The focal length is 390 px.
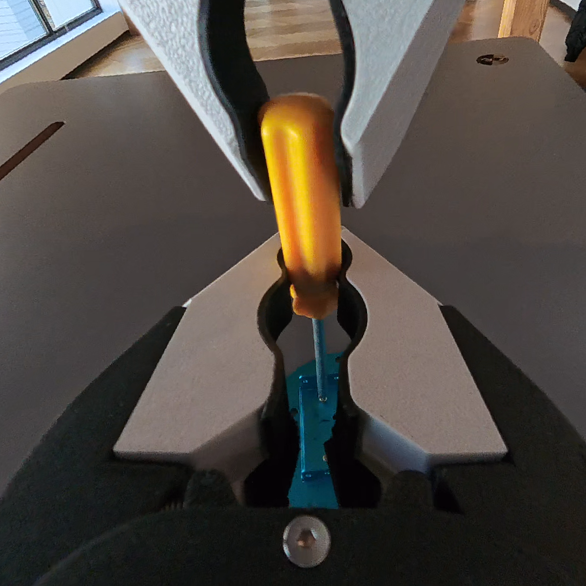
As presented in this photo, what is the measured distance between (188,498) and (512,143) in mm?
364

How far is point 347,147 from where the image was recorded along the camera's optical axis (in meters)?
0.078

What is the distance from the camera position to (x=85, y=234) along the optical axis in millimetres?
325

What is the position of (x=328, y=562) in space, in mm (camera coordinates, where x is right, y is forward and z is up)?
(5, 51, -33)

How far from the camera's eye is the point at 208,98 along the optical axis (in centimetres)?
7.7

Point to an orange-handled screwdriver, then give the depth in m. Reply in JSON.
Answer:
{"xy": [302, 194], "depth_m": 0.089}

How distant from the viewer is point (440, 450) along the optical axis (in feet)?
0.213

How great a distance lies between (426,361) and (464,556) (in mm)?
36

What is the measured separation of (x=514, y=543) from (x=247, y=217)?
27.8 cm

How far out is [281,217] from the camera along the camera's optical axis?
9.8cm

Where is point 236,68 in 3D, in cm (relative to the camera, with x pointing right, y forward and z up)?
(-1.1, 7.9, 4.7)

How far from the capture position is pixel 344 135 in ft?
0.247

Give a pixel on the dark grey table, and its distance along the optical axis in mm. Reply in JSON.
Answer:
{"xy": [560, 255], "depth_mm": 230}

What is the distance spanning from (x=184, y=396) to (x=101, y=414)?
14mm

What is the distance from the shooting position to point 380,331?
0.088 meters

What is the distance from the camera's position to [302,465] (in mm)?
176
